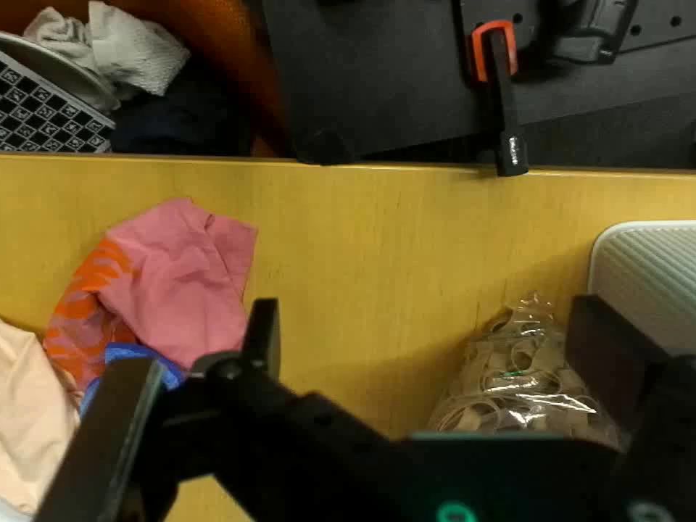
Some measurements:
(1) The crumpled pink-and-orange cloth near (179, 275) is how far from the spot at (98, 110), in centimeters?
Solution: 32.7cm
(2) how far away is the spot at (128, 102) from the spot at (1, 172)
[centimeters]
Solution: 23.0cm
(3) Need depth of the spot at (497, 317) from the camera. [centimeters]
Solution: 46.6cm
